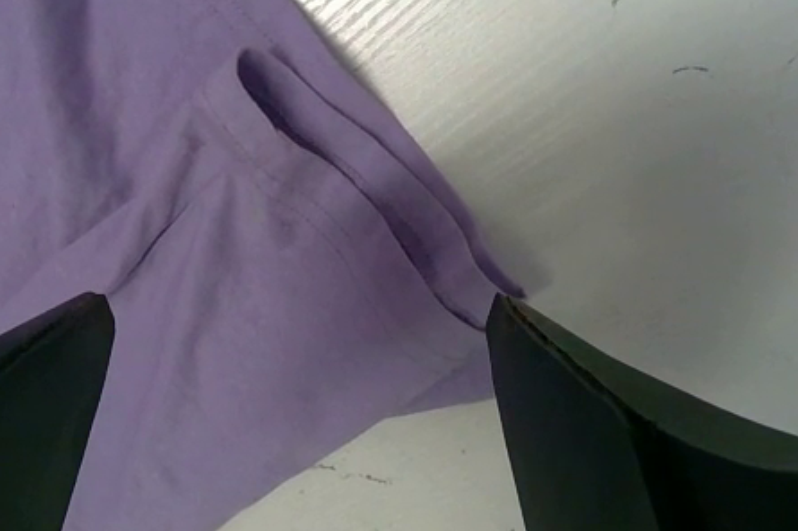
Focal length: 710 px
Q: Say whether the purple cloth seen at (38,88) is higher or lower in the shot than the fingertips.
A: higher
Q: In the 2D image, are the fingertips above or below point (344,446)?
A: above
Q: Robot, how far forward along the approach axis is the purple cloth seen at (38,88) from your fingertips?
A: about 108 millimetres
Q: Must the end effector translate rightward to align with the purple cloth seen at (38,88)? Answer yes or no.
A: no
